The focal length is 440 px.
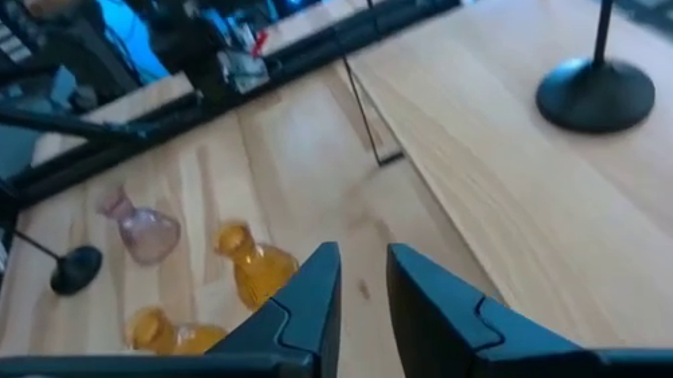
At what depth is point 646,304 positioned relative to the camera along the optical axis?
206 millimetres

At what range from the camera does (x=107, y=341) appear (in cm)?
46.8

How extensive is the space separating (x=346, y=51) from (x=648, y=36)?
16.61 inches

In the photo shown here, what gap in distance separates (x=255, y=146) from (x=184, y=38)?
16.7 cm

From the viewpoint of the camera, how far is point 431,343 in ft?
0.249

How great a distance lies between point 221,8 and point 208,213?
241 millimetres

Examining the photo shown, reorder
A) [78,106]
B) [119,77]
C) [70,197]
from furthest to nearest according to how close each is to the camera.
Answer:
[78,106], [119,77], [70,197]

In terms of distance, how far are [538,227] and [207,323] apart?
0.338 m

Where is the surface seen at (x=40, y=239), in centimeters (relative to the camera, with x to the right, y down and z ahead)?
(-42.4, 7.2, 61.3)

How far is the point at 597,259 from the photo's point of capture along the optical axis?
0.740ft

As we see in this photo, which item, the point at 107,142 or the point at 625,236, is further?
the point at 107,142

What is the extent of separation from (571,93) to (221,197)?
16.20 inches

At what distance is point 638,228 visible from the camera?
0.229 m

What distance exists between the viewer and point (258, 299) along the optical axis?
0.430 m

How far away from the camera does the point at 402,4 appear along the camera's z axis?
67.6 cm

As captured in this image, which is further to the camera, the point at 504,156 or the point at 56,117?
the point at 56,117

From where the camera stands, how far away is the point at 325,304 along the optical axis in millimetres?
72

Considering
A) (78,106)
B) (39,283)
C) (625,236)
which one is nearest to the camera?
(625,236)

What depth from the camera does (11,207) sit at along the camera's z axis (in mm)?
653

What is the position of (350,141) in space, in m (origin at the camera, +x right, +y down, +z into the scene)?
(0.017, -0.060, 0.547)

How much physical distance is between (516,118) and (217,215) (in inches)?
14.56

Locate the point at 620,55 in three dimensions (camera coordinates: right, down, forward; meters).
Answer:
(0.199, -0.094, 0.306)
